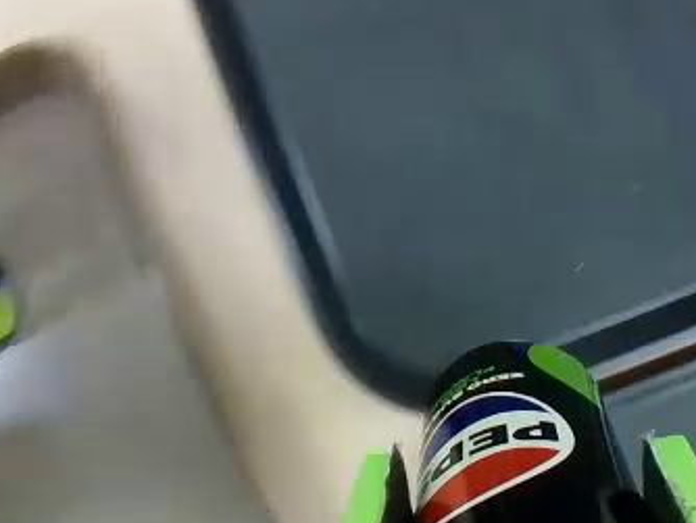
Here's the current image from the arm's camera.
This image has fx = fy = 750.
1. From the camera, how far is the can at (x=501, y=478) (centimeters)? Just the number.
12.1
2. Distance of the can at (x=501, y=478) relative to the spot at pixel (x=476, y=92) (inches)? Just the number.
7.9
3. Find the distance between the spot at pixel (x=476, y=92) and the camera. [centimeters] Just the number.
29.1
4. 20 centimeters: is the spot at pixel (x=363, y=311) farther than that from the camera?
Yes
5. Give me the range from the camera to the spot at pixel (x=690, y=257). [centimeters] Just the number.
29.4
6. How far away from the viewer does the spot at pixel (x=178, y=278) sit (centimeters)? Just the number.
32.0
